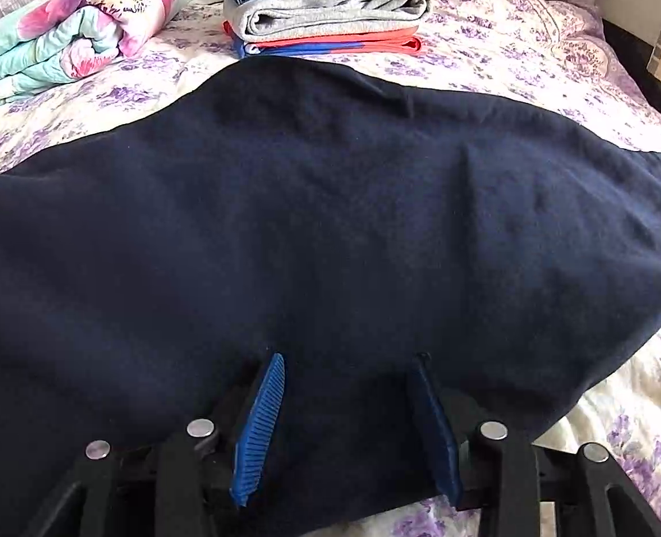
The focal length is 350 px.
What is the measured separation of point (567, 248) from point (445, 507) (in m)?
0.132

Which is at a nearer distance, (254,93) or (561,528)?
(561,528)

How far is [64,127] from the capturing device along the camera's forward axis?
19.0 cm

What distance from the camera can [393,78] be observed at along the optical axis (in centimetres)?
28.3

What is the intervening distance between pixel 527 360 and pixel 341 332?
0.231 feet

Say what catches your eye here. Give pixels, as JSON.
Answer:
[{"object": "folded floral blanket", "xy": [63, 33]}, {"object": "purple-flowered bedsheet", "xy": [637, 417]}]

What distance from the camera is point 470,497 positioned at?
58 millimetres

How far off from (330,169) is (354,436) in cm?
11.7

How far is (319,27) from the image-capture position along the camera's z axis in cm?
30.6

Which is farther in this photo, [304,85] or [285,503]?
[304,85]

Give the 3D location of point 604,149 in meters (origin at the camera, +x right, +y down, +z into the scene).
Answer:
(0.209, -0.095, 0.200)

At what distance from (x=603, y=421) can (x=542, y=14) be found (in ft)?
2.703

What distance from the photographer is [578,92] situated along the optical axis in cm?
38.6

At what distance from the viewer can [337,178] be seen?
0.159 m

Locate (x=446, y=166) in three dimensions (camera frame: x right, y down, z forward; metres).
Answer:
(0.060, -0.053, 0.172)

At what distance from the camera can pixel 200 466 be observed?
0.211 feet

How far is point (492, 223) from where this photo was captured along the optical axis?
0.489 feet

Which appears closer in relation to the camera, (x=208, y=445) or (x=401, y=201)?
(x=208, y=445)
